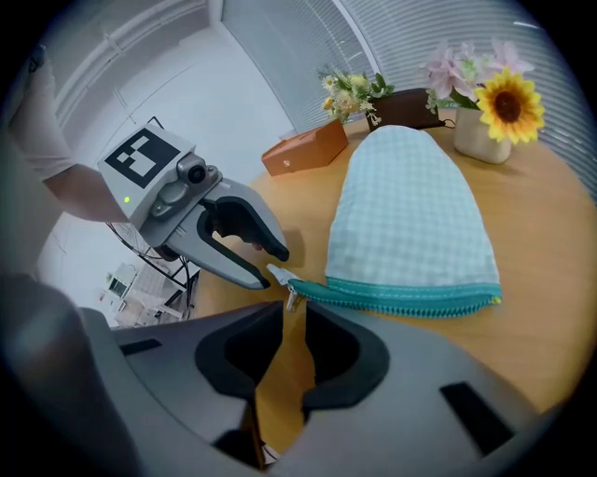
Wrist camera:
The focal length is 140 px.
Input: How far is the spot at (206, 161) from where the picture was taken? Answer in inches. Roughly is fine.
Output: Its depth is about 53 in.
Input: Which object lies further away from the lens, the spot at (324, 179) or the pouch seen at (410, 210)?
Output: My answer is the spot at (324, 179).
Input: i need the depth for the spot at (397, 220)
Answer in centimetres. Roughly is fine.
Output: It's roughly 10 cm from the lens.
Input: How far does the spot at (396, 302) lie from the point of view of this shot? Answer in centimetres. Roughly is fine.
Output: Estimated at 8 cm.
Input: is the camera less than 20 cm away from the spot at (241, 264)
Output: yes
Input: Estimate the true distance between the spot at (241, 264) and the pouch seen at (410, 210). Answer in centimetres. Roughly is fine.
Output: Around 15 cm, point to point.
